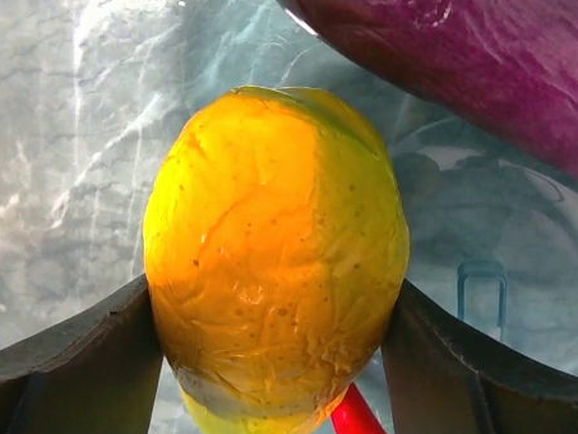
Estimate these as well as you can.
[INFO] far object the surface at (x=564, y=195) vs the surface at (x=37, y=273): the surface at (x=37, y=273)
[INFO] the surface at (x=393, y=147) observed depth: 14.8 centimeters
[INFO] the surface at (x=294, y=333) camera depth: 9.8 centimeters
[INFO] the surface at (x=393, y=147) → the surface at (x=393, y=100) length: 1.4 centimeters
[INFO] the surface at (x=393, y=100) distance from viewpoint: 14.2 centimeters
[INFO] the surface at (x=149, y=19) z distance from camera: 15.3 centimeters
